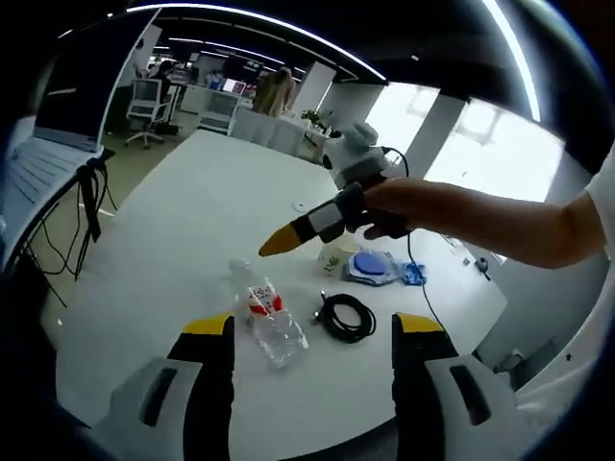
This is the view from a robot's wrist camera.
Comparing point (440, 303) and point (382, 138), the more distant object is point (382, 138).
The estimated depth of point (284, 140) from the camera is 3.8 feet.
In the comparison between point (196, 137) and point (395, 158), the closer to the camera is point (196, 137).
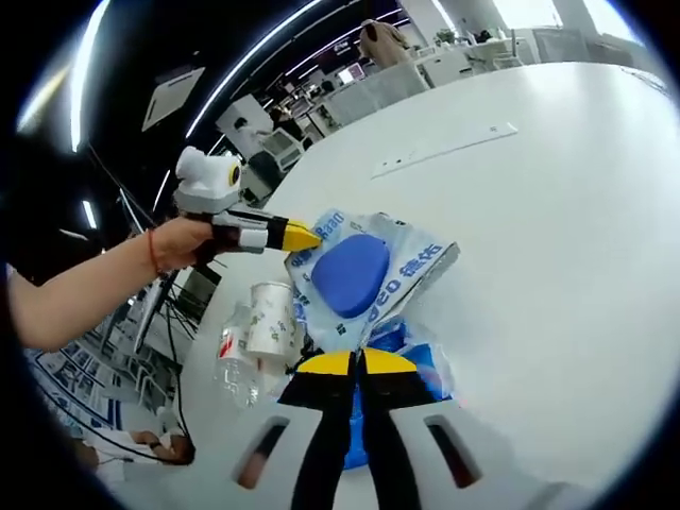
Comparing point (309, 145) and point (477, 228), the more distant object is point (309, 145).
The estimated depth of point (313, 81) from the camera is 13.0 feet.
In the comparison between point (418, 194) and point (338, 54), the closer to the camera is point (418, 194).
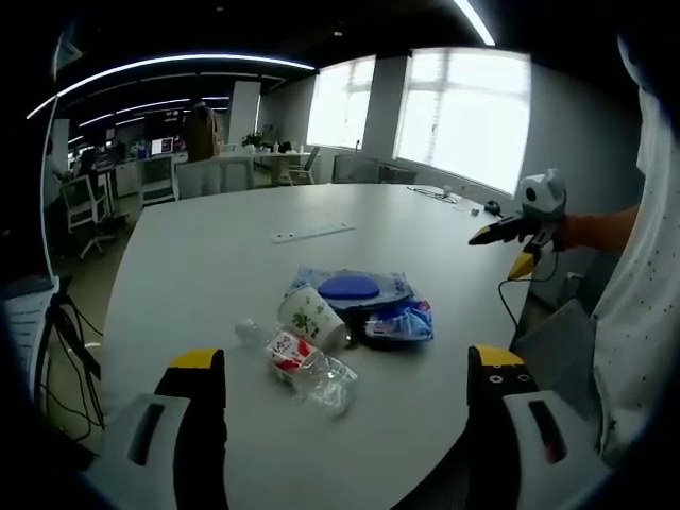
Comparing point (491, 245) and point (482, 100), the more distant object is point (482, 100).
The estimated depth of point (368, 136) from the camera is 10.4 feet.
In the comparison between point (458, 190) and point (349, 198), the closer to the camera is point (349, 198).
